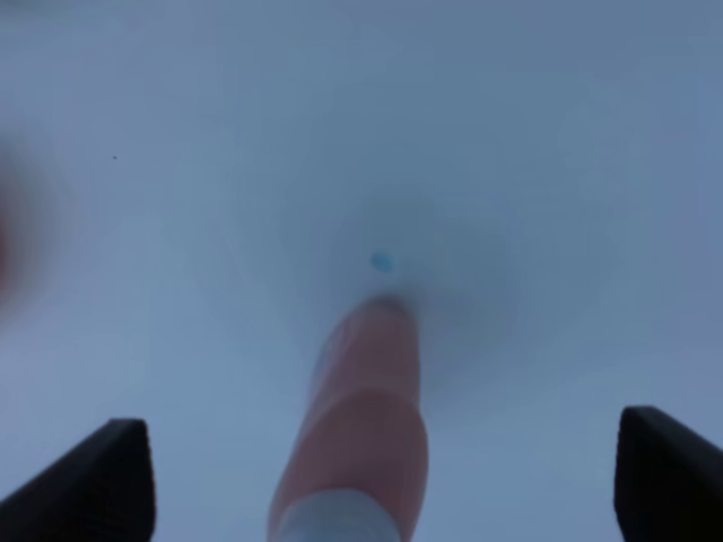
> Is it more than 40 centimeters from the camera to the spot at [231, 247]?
no
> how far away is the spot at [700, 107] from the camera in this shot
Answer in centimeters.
roughly 23 centimeters
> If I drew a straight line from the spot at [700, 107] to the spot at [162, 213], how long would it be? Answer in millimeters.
roughly 184 millimeters
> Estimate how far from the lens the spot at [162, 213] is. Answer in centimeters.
roughly 24 centimeters
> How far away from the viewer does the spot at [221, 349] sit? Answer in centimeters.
roughly 25 centimeters
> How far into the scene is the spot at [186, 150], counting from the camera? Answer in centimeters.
roughly 23 centimeters
